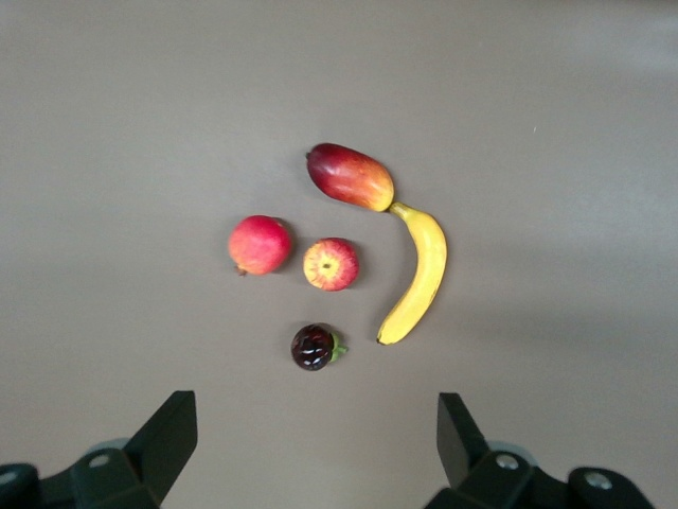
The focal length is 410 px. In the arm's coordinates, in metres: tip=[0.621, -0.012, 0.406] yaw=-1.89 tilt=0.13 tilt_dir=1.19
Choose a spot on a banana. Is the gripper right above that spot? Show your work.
Banana: at (423, 270)
Where the gripper would land: (374, 279)
Gap right in the image ≈ 0.064 m
Gap up in the image ≈ 0.016 m
Image right, in the arm's axes = (cos(yaw), sin(yaw)) = (cos(-1.89), sin(-1.89)) = (-0.314, -0.949)
Image up, in the arm's axes = (-sin(yaw), cos(yaw)) = (0.949, -0.314)
Move = gap right × image right + gap up × image up = 0.064 × (-0.314, -0.949) + 0.016 × (0.949, -0.314) = (-0.005, -0.066) m
New position = tip + move = (0.621, -0.012) + (-0.005, -0.066) = (0.616, -0.078) m
Length of the move = √((-0.005)² + (-0.066)²) = 0.066 m
Lined up (within 0.02 m)? 0.066 ≥ 0.02, so no
